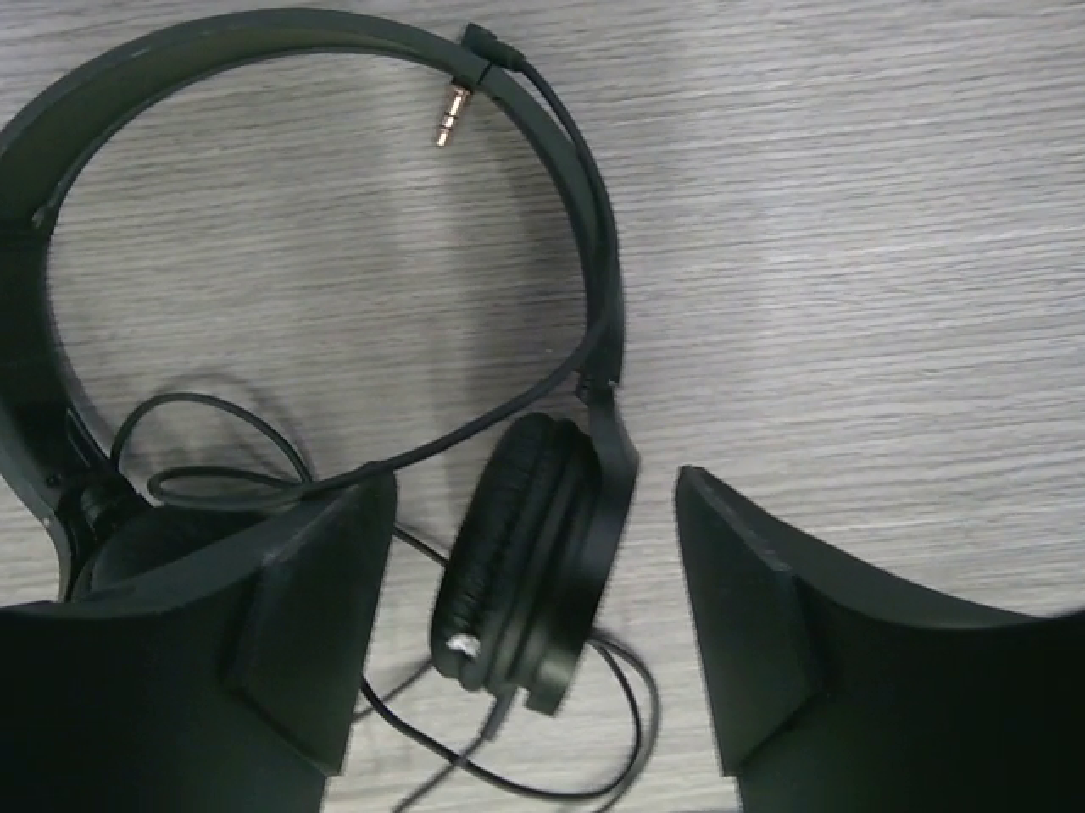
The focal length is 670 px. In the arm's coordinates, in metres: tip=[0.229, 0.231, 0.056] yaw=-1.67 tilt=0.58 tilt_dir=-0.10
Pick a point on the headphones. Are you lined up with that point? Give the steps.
Headphones: pixel (539, 532)
Going straight down, the gripper lands at: (532, 485)
Error right in the picture ≈ 0.001 m
Error up in the picture ≈ -0.003 m
Picture right, in the arm's axes = (cos(yaw), sin(yaw)) = (cos(-1.67), sin(-1.67)) = (-0.099, -0.995)
Picture up, in the arm's axes = (-sin(yaw), cos(yaw)) = (0.995, -0.099)
Move = error right × picture right + error up × picture up = 0.001 × (-0.099, -0.995) + (-0.003) × (0.995, -0.099) = (-0.003, -0.001) m
Goal = tip + move = (0.229, 0.231) + (-0.003, -0.001) = (0.226, 0.230) m
Distance to move = √((-0.003)² + (-0.001)²) = 0.003 m
Lined up (within 0.02 m)? 0.003 < 0.02, so yes
